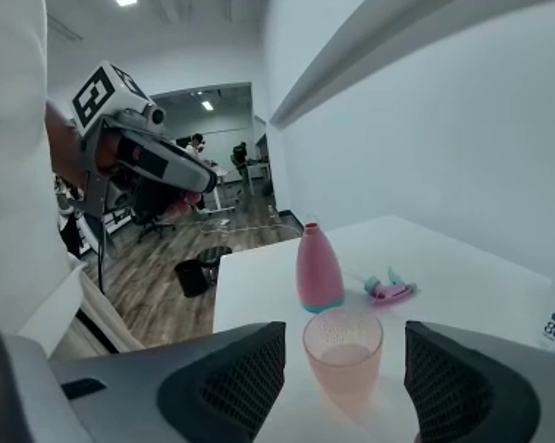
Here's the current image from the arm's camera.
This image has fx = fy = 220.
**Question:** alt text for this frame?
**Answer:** A gripper's jaws sit on either side of a translucent cup on a white table, with a bottle and a spray nozzle behind it.

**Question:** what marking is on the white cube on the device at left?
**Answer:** a black and white square fiducial-style marker

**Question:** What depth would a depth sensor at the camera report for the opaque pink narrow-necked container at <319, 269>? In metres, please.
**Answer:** 0.35

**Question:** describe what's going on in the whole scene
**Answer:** Two dark gripper fingers are positioned around a translucent pinkish cup on a white table, with a pink bottle and a detached spray nozzle further back. Another hand-held gripper device is raised on the left. Behind it is a room with a wood-look floor, a black bin and people near desks.

